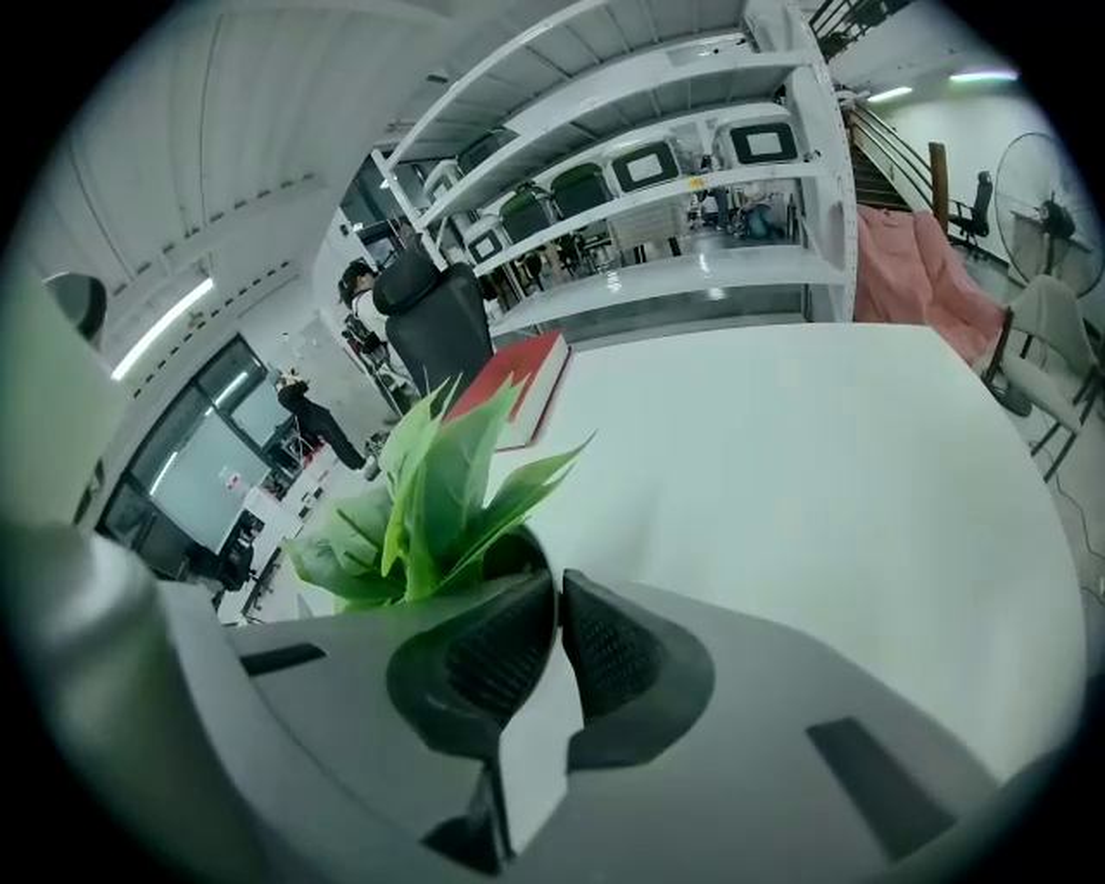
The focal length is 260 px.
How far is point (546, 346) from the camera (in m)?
0.444
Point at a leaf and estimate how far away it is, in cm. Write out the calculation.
Location: (458, 461)
Opposite edges: (427, 454), (488, 474)
Span in the image = sqrt((488 - 427)^2 + (474 - 454)^2) = 64 px
Actual span ≈ 3.0 cm
Distance from the camera = focal length * actual span / span in the image = 260 * 3.0 / 64 = 12.2 cm
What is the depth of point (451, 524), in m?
0.112
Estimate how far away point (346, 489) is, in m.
2.384
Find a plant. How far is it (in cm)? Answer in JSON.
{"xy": [411, 539], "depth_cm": 10.4}
